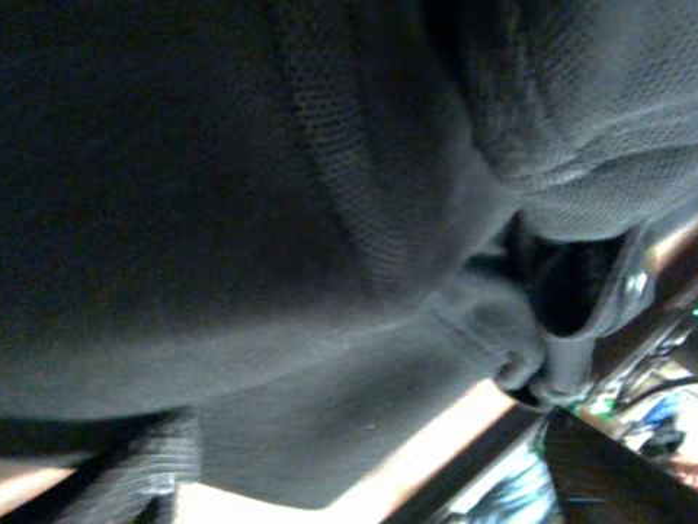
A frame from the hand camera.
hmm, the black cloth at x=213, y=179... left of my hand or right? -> Left!
